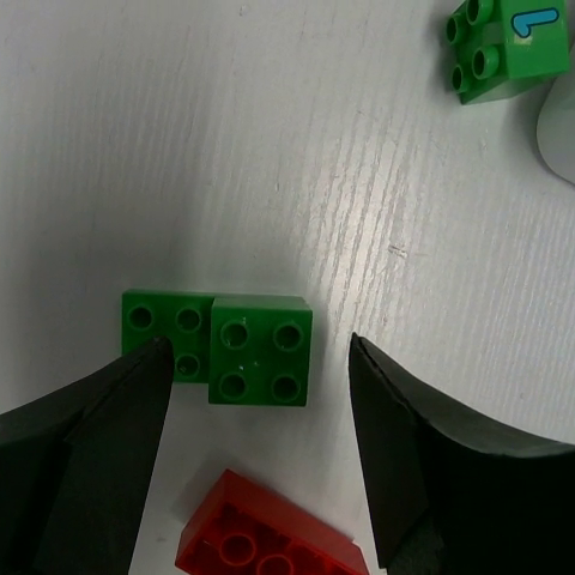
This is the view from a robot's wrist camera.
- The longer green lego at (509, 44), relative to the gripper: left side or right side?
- Right
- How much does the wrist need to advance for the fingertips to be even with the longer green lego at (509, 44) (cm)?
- 6 centimeters
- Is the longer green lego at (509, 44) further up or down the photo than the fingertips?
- Up
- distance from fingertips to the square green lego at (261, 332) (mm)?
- 6 millimeters
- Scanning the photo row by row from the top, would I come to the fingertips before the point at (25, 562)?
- Yes
